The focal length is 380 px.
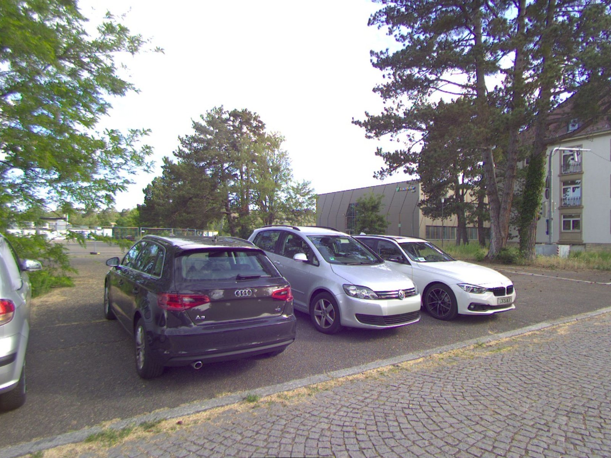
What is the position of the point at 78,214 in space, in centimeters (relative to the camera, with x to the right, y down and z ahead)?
(-659, -40, 1067)

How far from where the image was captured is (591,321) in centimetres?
709

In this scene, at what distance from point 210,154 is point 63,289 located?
4195 centimetres

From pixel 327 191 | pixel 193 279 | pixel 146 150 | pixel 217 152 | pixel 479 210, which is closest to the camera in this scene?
pixel 193 279

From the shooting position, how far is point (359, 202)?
50.4 m

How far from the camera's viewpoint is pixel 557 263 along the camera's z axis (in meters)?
17.3

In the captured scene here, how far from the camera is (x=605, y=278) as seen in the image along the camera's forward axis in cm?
1310

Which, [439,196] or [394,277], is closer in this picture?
[394,277]

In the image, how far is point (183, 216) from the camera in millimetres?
45120

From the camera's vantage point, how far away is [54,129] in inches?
353

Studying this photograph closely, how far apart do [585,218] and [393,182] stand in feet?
90.2

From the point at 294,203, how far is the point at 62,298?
123 feet

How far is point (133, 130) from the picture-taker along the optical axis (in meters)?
8.93

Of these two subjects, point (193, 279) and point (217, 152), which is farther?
point (217, 152)

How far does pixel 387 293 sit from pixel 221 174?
49.8 meters

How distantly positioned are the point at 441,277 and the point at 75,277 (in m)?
8.65

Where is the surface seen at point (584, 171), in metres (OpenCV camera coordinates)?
(29.34, -5.83, 40.74)

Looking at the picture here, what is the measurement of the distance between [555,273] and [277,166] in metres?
34.8

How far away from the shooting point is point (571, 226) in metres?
41.7

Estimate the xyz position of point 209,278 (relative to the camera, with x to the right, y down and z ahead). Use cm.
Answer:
(-96, 48, 371)

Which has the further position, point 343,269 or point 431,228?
point 431,228

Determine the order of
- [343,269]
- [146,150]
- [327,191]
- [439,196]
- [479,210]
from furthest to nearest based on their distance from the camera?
[327,191] → [439,196] → [479,210] → [146,150] → [343,269]

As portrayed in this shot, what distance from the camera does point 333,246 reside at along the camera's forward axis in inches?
311
